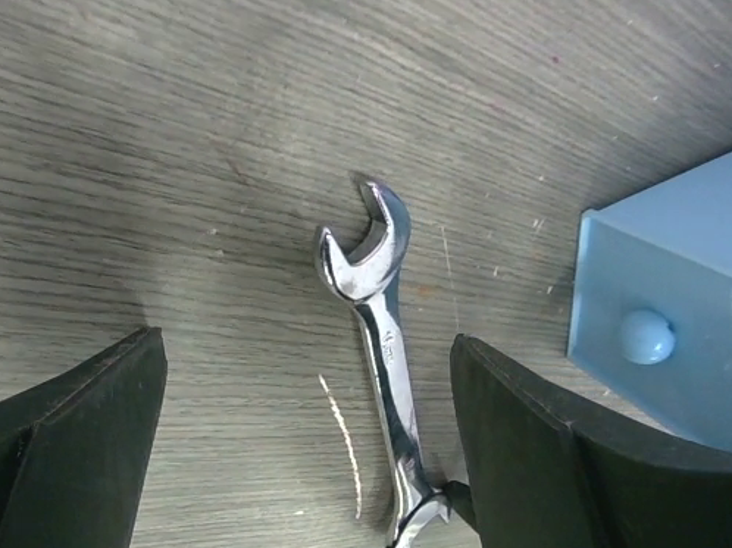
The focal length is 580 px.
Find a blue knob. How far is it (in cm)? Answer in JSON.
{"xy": [648, 338], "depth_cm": 19.8}
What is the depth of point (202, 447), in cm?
17.7
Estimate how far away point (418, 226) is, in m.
0.18
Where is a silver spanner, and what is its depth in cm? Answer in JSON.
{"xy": [362, 276], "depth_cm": 17.0}
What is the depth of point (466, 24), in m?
0.16
